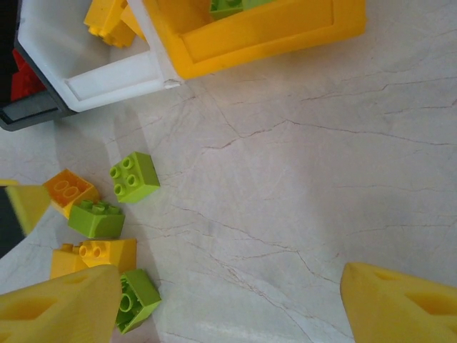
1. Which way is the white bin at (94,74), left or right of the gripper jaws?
The white bin at (94,74)? left.
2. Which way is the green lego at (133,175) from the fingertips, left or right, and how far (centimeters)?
Close to 7.4 centimeters left.
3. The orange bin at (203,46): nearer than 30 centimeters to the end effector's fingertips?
yes
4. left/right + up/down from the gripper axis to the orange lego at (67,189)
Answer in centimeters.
The gripper should go 14.6 centimeters left and 5.3 centimeters down.
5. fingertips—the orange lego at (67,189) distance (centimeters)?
That's about 21.7 centimeters.
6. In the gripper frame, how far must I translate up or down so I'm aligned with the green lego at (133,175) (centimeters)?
The up/down offset of the green lego at (133,175) from the tool axis, in the tool frame, is 2.7 centimeters down.
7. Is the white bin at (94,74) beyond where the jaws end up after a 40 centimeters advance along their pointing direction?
no
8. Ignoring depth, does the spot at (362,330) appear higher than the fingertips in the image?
No.
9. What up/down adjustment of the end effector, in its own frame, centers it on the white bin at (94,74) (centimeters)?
The TCP, moving up or down in the gripper's own frame to center on the white bin at (94,74), needs to go 4.4 centimeters up.
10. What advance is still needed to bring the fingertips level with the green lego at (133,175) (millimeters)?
The green lego at (133,175): 128 millimeters.
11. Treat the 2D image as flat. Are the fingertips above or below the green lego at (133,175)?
In the 2D image, the fingertips are below the green lego at (133,175).
